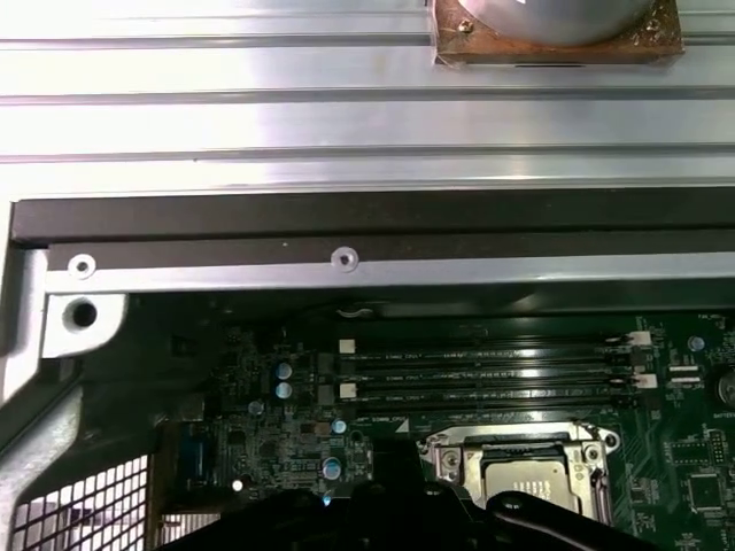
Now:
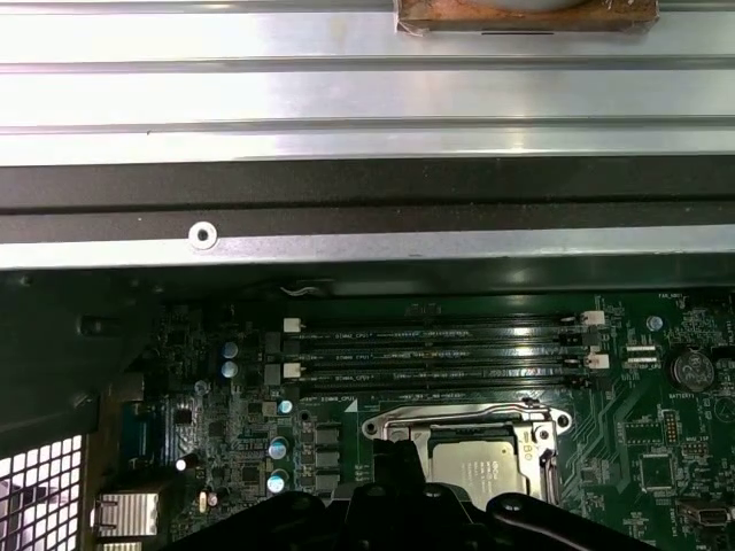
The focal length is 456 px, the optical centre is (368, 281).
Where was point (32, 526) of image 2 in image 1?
[110, 544]
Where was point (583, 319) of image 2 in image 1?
[629, 339]
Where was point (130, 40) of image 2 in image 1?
[180, 72]
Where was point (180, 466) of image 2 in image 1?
[237, 487]
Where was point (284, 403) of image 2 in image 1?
[337, 423]
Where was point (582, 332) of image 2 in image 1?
[627, 352]
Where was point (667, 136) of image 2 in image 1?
[696, 162]
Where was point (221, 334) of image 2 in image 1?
[273, 355]
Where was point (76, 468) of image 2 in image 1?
[143, 488]
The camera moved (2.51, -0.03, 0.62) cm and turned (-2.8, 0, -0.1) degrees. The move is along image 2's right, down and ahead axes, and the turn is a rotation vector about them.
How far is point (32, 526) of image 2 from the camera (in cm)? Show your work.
In image 1: (110, 544)
Lens distortion: small
With the camera's turn undone = (110, 544) rotated by (2.8, 0, 0.1) degrees = (116, 515)
Shift in x = 116 − 32 = 84 px
Pixels from centre = 116 − 368 = -252 px
Depth = (focal length × move right − pixels from centre × move ahead) ÷ shift = (456 × 2.51 − (-252) × 0.62) ÷ 84 = (1144.56 − (-156.24)) ÷ 84 = 1300.8 ÷ 84 = 15.5 cm
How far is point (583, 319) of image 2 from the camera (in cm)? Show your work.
In image 1: (629, 339)
Lens distortion: small
With the camera's turn undone = (629, 339) rotated by (2.8, 0, 0.1) degrees = (628, 317)
Shift in x = 628 − 583 = 45 px
Pixels from centre = 628 − 368 = 260 px
Depth = (focal length × move right − pixels from centre × move ahead) ÷ shift = (456 × 2.51 − 260 × 0.62) ÷ 45 = (1144.56 − 161.2) ÷ 45 = 983.36 ÷ 45 = 21.9 cm
